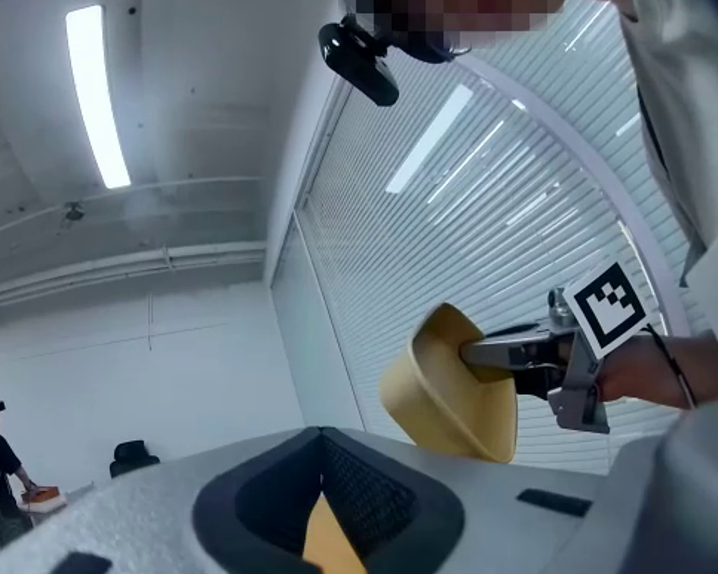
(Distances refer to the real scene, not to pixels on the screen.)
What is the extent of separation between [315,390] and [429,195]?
4.562ft

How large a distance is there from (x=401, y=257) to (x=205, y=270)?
2452 millimetres

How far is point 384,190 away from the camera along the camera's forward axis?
801 millimetres

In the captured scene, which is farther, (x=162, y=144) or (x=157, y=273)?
(x=157, y=273)

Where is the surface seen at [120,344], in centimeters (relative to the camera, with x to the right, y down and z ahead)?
(-235.9, 50.6, 143.0)

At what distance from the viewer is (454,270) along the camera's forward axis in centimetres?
61.4

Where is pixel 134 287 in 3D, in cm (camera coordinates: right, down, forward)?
(-247.6, -9.2, 176.4)

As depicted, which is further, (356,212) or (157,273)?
(157,273)

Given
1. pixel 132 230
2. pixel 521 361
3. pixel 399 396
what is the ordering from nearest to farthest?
pixel 399 396
pixel 521 361
pixel 132 230

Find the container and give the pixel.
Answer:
[442, 393]

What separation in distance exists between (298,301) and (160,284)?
1818 millimetres

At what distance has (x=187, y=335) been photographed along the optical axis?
5.982 feet

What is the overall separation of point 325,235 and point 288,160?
716mm

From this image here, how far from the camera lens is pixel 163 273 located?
2.012m

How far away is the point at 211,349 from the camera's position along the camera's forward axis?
1869 millimetres

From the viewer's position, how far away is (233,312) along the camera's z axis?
7.119ft

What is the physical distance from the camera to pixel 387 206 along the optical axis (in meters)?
0.798

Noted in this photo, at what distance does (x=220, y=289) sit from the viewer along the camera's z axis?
2232 mm
